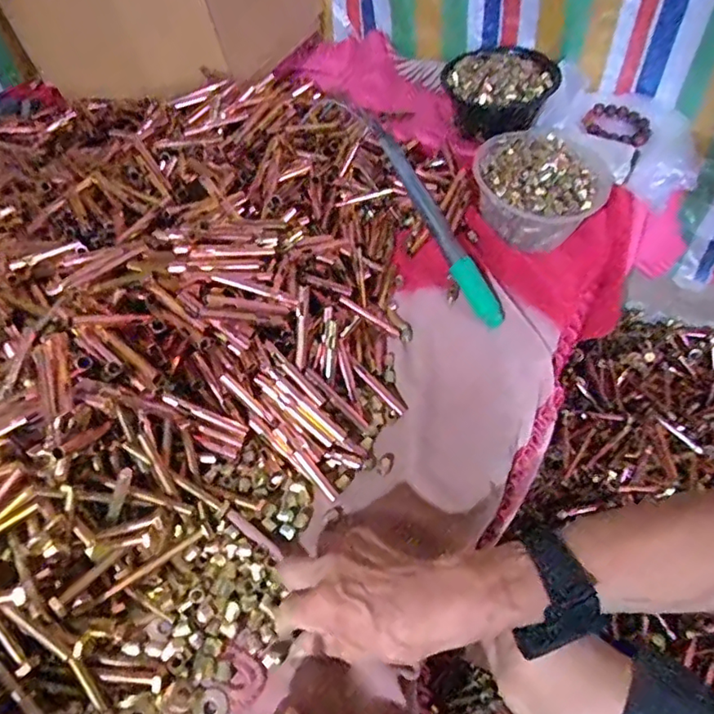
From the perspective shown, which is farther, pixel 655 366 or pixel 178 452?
pixel 655 366

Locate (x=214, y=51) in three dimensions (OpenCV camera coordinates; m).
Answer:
(-0.202, -0.432, 0.804)

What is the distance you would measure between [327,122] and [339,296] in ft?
1.02

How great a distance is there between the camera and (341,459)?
530 millimetres

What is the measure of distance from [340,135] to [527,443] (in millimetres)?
467

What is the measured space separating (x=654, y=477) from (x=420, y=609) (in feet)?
2.09

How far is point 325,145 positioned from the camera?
2.417ft

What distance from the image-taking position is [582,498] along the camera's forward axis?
0.88m

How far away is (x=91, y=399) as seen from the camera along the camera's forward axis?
47.8cm

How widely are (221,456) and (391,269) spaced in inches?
11.92

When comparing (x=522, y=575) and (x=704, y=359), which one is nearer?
(x=522, y=575)

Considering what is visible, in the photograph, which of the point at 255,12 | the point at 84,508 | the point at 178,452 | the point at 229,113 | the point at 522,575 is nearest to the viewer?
the point at 522,575

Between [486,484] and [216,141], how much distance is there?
0.52m

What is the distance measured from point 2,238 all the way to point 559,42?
2.647 feet

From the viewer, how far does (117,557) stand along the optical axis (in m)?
0.45

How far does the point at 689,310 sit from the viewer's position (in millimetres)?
1129

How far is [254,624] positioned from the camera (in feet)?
1.48

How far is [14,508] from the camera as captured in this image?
438 mm

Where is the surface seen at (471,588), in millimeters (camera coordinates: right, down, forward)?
(79, 159, 389)

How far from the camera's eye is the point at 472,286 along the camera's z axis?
0.66m

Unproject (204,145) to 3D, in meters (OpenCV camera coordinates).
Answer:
(-0.193, -0.268, 0.717)

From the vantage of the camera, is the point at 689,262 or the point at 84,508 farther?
the point at 689,262

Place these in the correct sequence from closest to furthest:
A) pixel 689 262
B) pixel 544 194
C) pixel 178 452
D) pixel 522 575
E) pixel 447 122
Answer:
1. pixel 522 575
2. pixel 178 452
3. pixel 544 194
4. pixel 447 122
5. pixel 689 262
